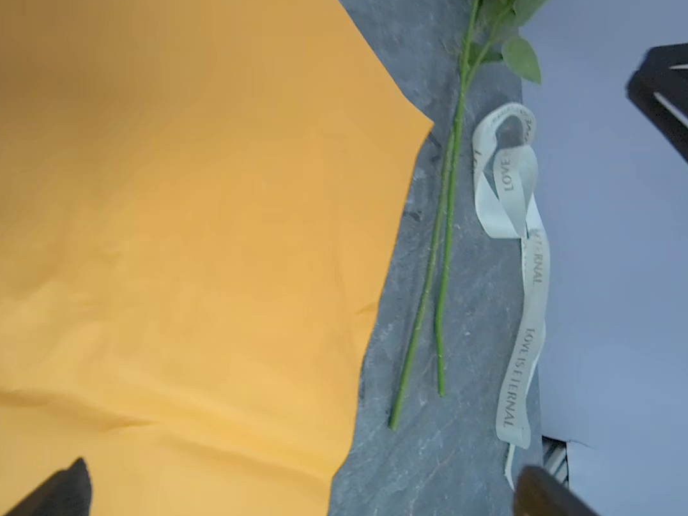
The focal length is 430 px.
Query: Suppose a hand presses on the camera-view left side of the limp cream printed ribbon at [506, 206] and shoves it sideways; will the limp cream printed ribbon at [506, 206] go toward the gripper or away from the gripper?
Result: away from the gripper
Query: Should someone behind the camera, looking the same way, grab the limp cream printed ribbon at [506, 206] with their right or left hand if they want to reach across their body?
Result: left
